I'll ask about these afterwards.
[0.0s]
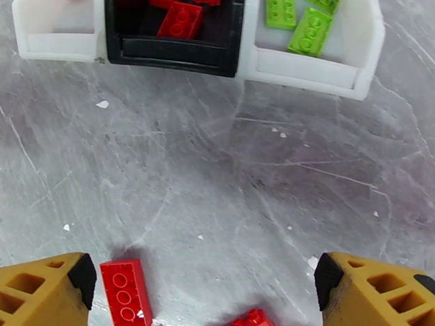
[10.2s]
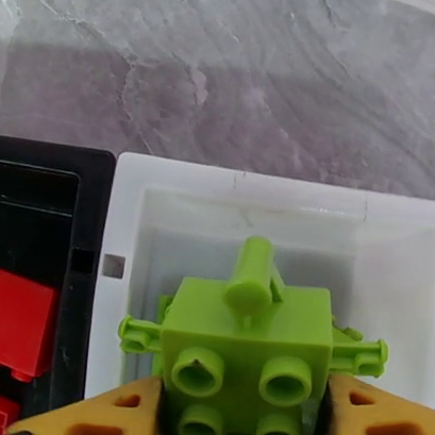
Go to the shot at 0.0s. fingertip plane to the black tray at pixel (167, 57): 193 mm.
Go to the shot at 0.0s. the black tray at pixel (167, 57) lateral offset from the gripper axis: 32 mm left.
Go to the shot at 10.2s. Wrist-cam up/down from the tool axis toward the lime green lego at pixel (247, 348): Up.
